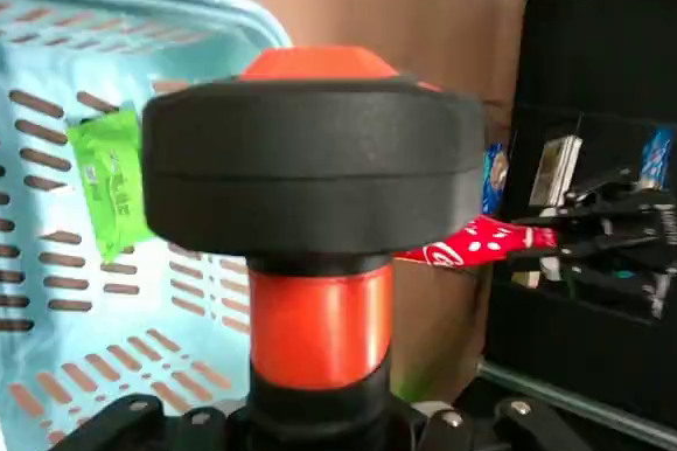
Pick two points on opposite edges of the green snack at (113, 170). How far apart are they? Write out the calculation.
Physical size ≈ 11.5 cm
Endpoints: (100, 117), (133, 244)
Size in pixels = √((133 - 100)² + (244 - 117)²) = 131 px
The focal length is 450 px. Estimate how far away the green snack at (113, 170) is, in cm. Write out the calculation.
Depth = focal length · physical size / size in pixels = 450 · 11.5 / 131 = 39.5 cm
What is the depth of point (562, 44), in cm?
113.5
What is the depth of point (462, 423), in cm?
11.2
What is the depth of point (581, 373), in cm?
128.7
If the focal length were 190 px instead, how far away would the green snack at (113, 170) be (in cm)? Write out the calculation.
Depth = focal length · physical size / size in pixels = 190 · 11.5 / 131 = 16.7 cm
